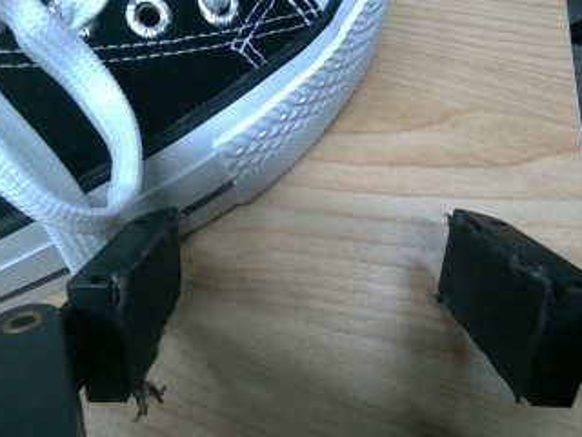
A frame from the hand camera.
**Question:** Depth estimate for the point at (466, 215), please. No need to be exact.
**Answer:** roughly 87 mm

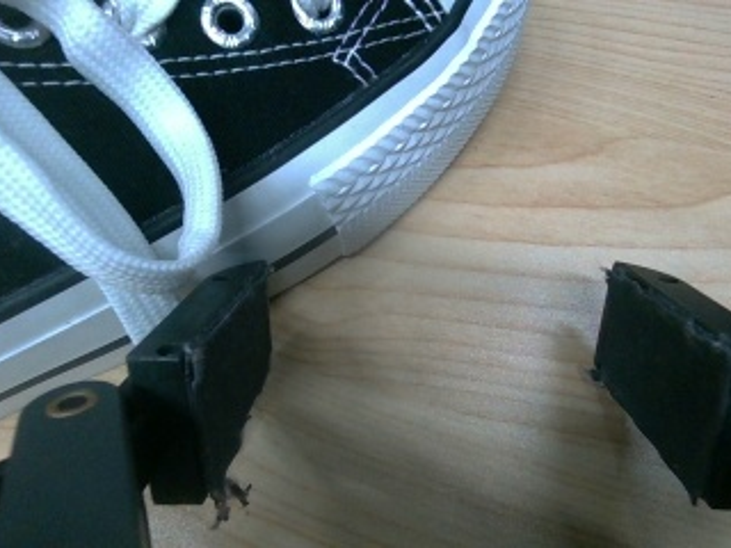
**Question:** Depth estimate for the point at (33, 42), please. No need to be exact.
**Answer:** roughly 79 mm

